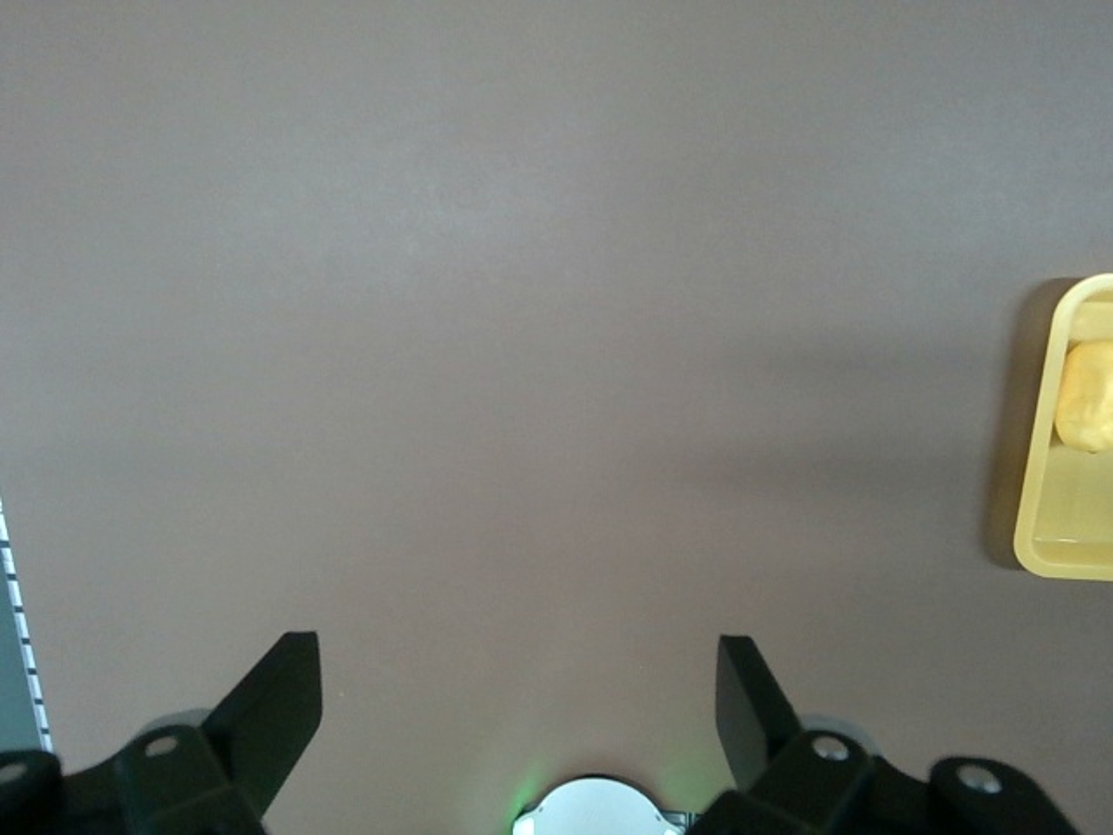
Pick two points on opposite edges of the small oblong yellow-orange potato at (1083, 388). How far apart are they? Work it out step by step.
True size: about 8.7 cm
Edges: (1083, 343), (1083, 449)
Size in the image = 449 - 343 = 106 px
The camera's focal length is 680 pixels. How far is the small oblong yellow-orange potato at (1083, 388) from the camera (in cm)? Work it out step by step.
Distance = focal length * true size / size in the image = 680 * 8.7 / 106 = 55.8 cm
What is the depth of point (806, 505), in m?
0.61
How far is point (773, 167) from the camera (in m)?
0.56
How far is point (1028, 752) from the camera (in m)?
0.64
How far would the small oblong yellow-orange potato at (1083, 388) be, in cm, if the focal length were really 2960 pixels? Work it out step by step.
Distance = focal length * true size / size in the image = 2960 * 8.7 / 106 = 242.9 cm
